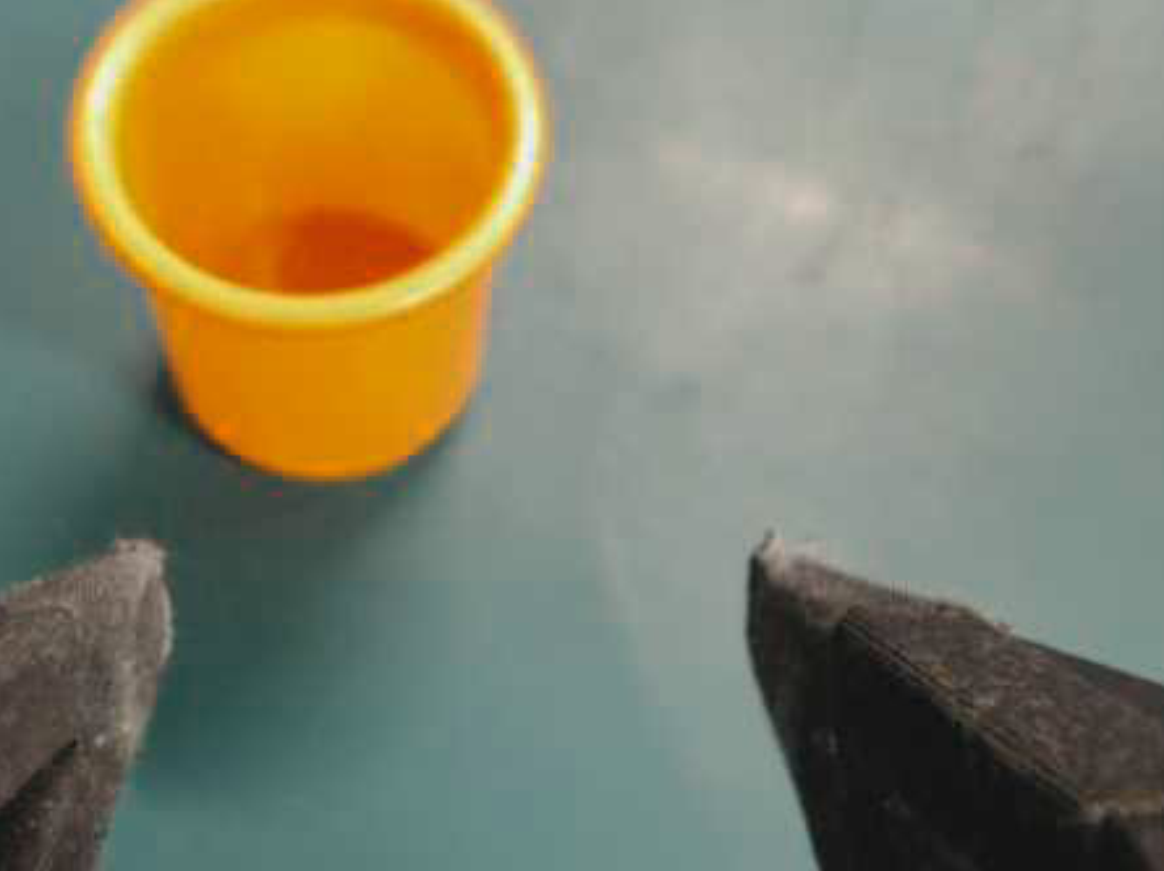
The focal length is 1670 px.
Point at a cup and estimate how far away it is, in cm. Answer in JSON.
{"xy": [312, 202], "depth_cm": 26.9}
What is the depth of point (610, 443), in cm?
26.3
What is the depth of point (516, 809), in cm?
23.9
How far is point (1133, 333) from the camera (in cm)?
27.1
